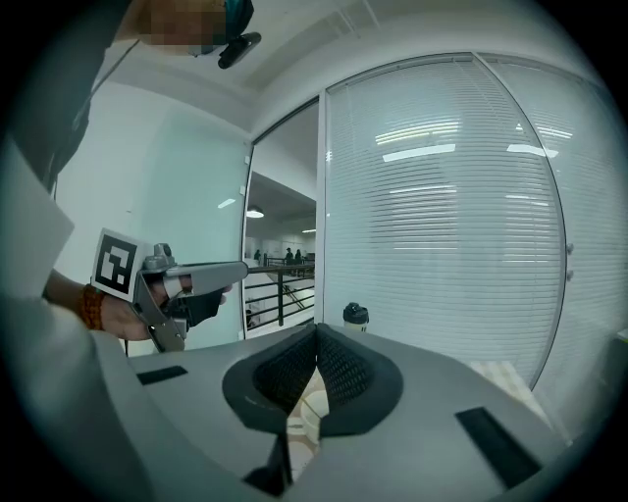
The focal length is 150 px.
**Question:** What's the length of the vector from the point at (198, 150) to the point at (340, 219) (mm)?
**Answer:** Roughly 1314 mm.

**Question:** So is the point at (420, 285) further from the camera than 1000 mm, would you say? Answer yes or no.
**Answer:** no

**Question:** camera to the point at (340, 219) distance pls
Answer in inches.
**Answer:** It's about 27.2 in away.

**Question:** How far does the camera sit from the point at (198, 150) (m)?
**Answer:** Its depth is about 0.907 m.

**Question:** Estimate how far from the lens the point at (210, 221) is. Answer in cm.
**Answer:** About 106.5 cm from the camera.

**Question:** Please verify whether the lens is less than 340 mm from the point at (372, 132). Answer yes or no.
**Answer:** no

